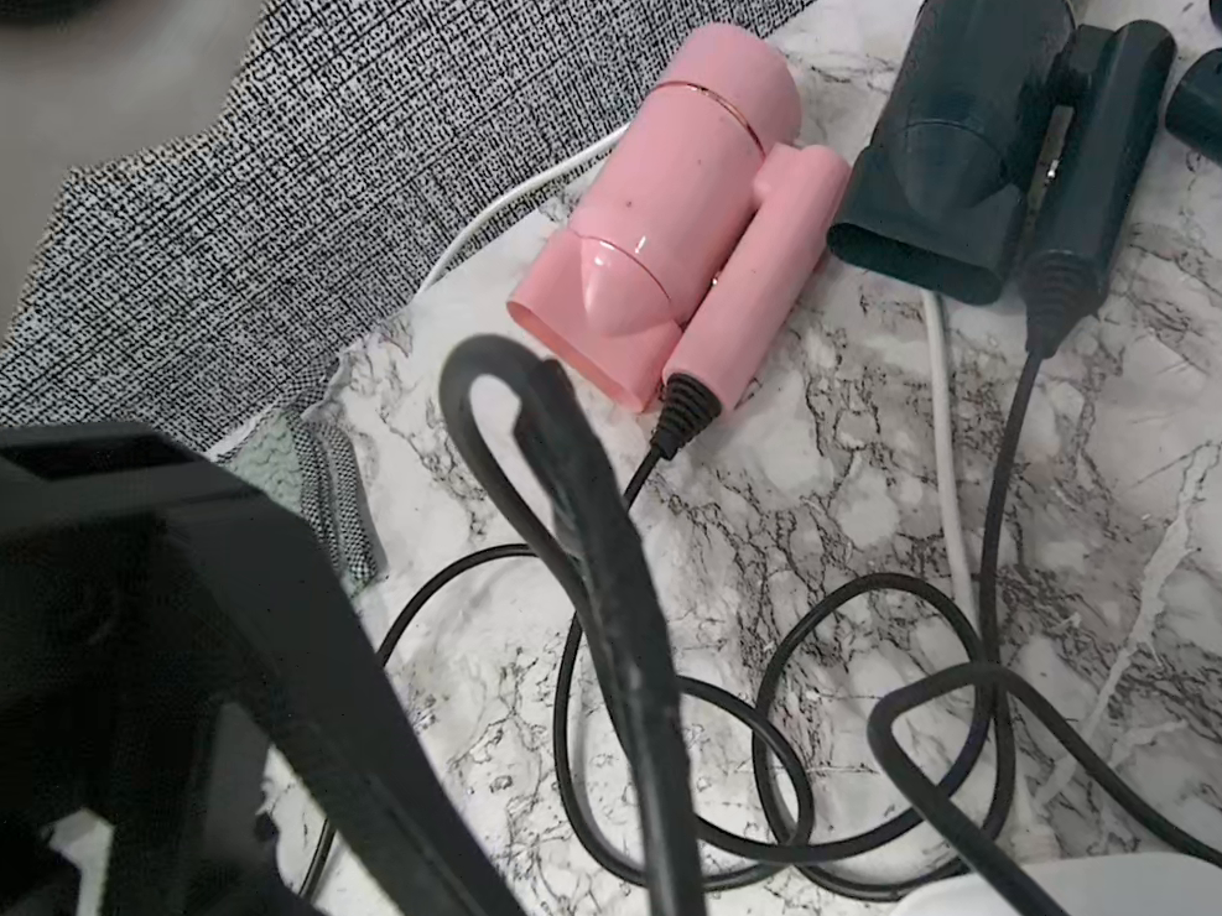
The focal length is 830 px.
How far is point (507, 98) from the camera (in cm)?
51.3
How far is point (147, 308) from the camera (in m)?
0.49
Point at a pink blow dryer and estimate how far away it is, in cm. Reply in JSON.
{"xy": [659, 287], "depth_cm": 35.2}
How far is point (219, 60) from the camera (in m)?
0.06
